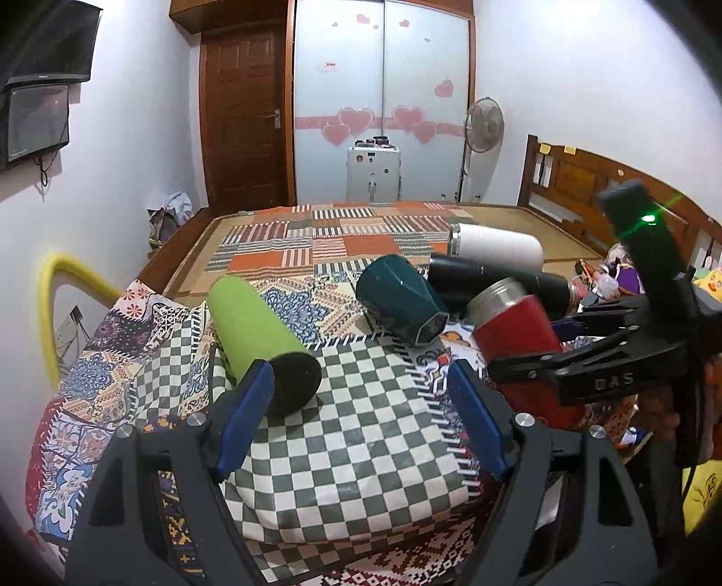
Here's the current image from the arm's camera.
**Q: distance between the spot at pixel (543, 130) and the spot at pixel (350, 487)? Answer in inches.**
~77.7 inches

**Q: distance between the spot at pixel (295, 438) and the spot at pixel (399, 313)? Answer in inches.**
~5.8 inches

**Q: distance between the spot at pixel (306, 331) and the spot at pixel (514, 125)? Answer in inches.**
~82.0 inches

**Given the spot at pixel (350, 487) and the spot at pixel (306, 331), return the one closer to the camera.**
the spot at pixel (350, 487)

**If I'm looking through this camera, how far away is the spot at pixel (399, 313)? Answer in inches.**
~10.4 inches

